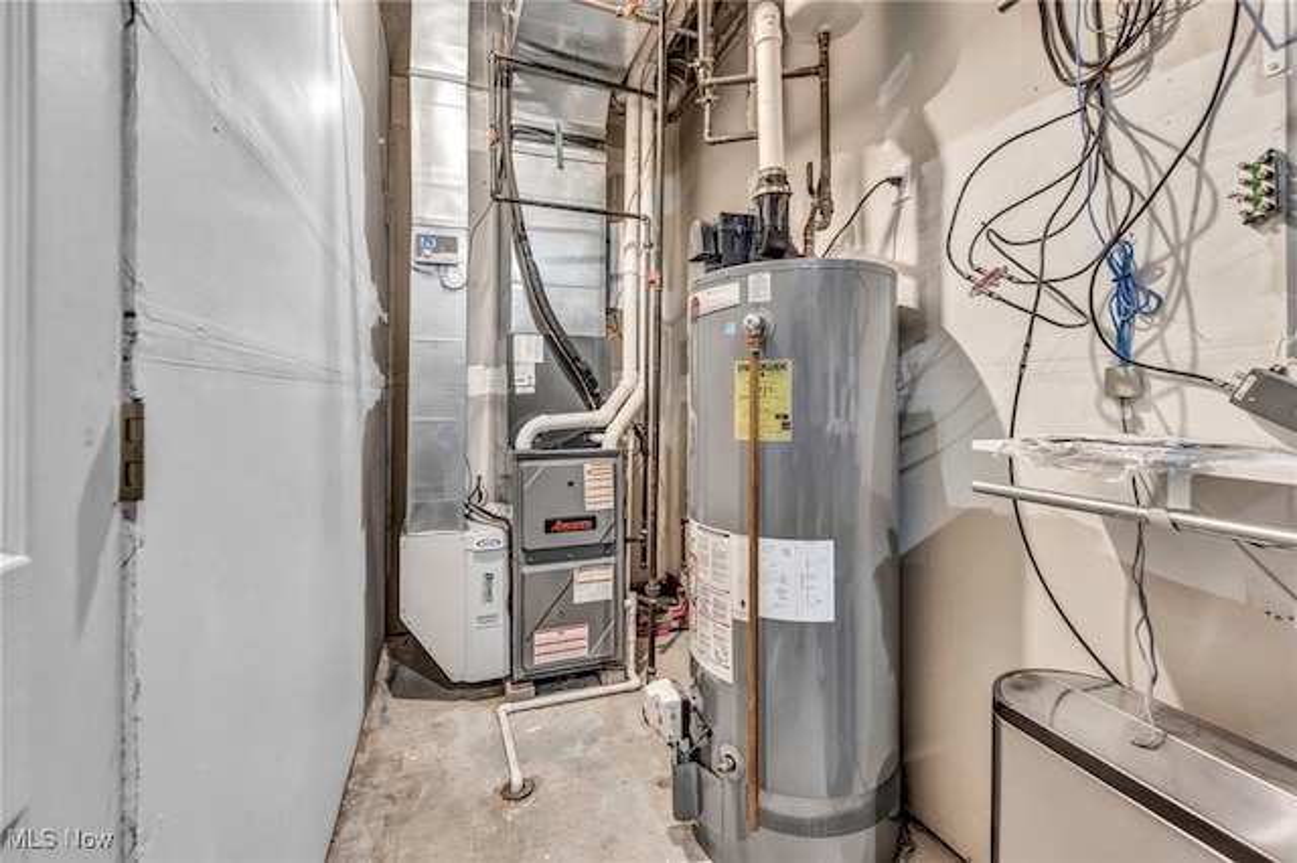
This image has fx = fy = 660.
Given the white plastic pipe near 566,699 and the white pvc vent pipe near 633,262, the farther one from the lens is the white pvc vent pipe.
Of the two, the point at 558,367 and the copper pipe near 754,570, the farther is the point at 558,367.
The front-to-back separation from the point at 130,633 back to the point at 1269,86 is 0.22 meters.
